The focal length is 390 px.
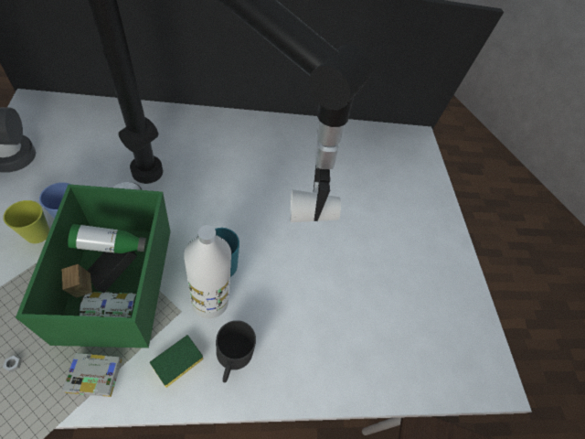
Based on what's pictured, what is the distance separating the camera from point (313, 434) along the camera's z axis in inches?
61.57

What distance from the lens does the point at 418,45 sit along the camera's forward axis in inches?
45.13

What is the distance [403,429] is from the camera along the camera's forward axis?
120.2 centimetres

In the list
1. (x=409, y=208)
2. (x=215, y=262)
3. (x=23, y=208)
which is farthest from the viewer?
(x=409, y=208)

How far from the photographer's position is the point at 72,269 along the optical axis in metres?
0.788

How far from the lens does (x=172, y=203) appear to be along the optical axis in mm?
1059

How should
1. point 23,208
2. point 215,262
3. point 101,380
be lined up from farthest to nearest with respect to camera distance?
point 23,208 → point 101,380 → point 215,262

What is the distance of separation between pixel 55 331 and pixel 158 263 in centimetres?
23.5

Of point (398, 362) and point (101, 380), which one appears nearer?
point (101, 380)

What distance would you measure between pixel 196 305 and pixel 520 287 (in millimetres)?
1952

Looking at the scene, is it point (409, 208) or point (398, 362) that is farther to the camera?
point (409, 208)

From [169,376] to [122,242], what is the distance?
29.1 centimetres

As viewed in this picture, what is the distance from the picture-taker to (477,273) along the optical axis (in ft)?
3.571

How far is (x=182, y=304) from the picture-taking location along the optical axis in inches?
35.75

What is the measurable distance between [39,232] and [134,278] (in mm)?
245

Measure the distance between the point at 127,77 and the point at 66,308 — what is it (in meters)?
0.525

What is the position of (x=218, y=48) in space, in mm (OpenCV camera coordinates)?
(-217, -500, 1124)

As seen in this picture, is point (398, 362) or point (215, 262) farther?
point (398, 362)

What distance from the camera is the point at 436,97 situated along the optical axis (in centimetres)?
131.1

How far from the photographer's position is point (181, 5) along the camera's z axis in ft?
3.339

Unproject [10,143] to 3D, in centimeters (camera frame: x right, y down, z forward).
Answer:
(-71.0, -19.2, 97.0)

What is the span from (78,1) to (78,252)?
65.2 cm

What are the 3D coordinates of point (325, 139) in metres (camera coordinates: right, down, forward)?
(0.053, -0.128, 0.617)
